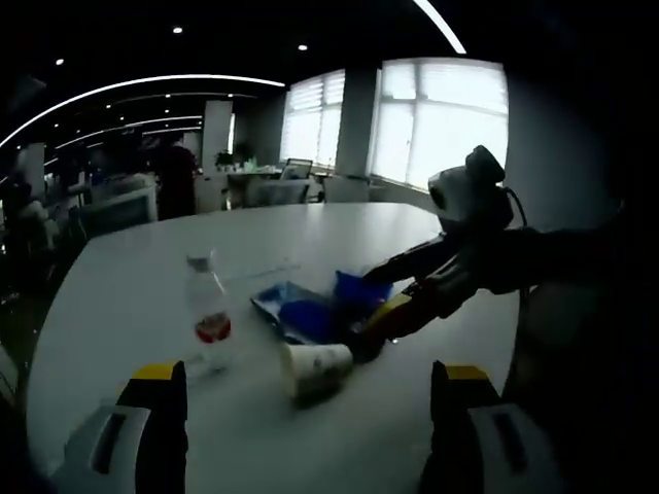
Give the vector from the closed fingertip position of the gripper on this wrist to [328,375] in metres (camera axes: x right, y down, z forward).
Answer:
(0.013, 0.096, 0.129)

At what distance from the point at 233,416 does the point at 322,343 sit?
19.0cm

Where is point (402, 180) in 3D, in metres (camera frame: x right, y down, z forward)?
(0.998, -0.984, 2.425)

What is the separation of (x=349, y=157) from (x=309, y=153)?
105.1 cm

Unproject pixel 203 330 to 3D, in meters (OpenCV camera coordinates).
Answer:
(-0.149, 0.089, 0.240)

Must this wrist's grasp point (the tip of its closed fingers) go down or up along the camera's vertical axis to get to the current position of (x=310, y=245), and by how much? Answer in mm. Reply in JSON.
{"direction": "up", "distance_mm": 99}

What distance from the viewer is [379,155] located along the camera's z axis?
259.5 cm

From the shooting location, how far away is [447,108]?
162.4 cm

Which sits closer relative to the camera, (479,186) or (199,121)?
(479,186)

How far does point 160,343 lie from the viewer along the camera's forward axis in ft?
0.984

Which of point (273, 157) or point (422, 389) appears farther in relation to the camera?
point (273, 157)

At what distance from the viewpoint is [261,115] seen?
4456 mm

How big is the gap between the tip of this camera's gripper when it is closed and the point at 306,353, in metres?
0.141

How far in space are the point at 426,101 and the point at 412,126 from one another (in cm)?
38.4

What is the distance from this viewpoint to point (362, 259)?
63.6cm

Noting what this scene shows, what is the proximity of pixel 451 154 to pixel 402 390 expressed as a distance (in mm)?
2367

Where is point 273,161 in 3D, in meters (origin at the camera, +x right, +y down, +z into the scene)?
(-1.053, -2.218, 4.432)

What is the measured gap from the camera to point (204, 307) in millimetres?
226

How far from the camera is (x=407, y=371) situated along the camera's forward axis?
0.311 m

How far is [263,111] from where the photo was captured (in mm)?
4358

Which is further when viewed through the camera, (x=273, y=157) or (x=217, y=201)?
(x=273, y=157)

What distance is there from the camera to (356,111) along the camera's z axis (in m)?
2.561

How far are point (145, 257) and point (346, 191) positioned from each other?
1419 mm

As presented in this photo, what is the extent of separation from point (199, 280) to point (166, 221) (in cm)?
88.3

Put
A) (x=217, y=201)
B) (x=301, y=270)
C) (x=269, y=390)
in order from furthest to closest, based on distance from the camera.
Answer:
1. (x=217, y=201)
2. (x=301, y=270)
3. (x=269, y=390)

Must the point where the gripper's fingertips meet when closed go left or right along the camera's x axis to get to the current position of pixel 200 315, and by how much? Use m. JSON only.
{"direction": "left", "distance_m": 0.143}

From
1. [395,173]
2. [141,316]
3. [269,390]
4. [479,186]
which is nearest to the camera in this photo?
[479,186]
